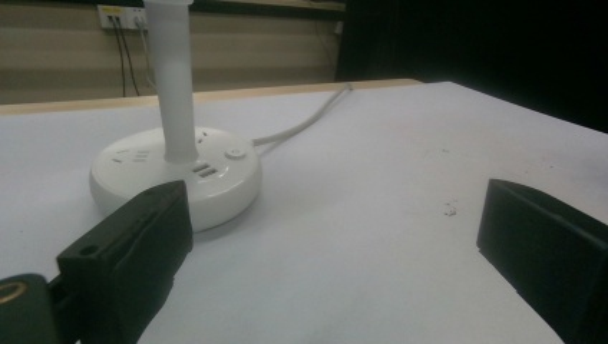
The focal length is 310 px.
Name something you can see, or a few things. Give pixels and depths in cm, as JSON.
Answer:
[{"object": "button", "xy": [234, 154], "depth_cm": 23.8}, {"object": "slim stem", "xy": [174, 79], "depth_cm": 19.4}]

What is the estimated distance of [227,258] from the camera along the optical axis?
7.47 inches

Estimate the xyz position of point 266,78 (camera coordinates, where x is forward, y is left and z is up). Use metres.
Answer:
(1.616, 0.190, 0.485)

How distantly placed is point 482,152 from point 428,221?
186 mm

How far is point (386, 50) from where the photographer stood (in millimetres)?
1349

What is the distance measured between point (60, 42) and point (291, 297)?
135.3cm

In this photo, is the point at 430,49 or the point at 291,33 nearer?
the point at 430,49

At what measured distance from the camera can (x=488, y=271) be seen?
0.206 metres

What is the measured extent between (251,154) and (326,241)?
0.090 meters

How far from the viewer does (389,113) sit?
1.489ft

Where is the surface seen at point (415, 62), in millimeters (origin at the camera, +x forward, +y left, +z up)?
(1191, -434, 420)

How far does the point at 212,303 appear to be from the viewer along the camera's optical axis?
0.534ft

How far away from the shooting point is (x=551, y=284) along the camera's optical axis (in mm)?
66

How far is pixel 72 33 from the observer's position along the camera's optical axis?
1093 mm

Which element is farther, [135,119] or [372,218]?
[135,119]

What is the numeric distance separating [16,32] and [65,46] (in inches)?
4.91

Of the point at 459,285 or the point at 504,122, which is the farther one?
the point at 504,122

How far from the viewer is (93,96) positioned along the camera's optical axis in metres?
1.221
